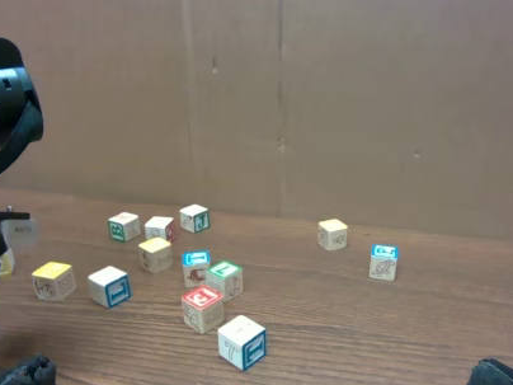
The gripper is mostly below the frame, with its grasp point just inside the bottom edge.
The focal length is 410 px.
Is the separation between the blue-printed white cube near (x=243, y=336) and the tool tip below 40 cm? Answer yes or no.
yes
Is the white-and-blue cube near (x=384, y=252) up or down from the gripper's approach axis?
down
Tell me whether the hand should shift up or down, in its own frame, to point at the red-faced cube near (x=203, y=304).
down
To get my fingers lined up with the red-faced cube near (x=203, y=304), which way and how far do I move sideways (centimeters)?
left 6.7
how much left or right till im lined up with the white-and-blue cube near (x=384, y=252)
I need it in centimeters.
right 12.7
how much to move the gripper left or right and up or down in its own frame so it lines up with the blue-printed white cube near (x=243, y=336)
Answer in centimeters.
left 2.6; down 15.8
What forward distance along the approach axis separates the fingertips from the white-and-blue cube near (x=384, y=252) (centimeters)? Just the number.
35.2
